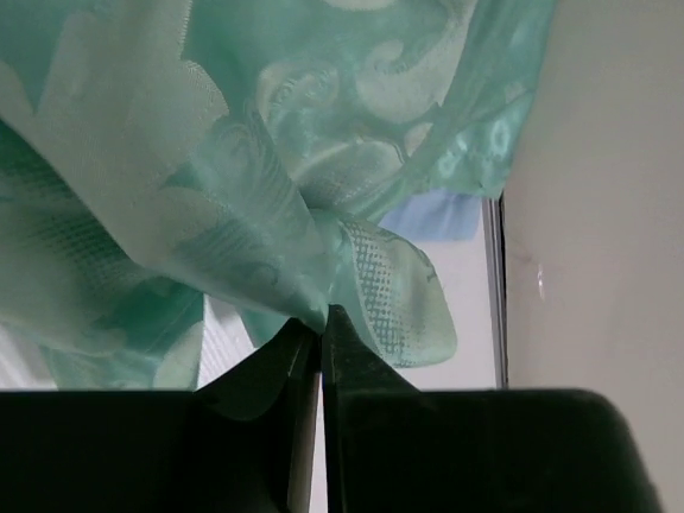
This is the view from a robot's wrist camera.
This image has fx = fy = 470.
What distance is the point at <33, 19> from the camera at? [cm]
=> Along the camera's viewing axis, the point at <33, 19> is 10cm out.
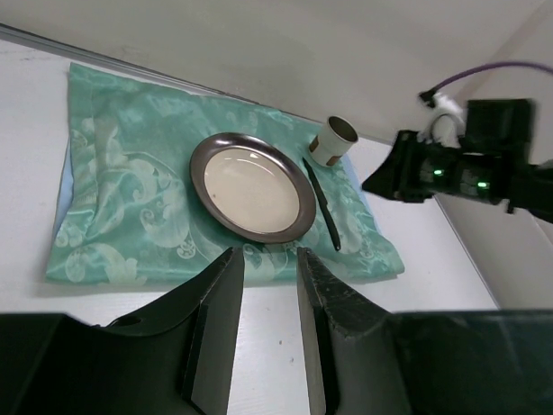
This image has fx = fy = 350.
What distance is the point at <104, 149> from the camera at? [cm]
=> Along the camera's viewing axis, the point at <104, 149> is 49cm out.
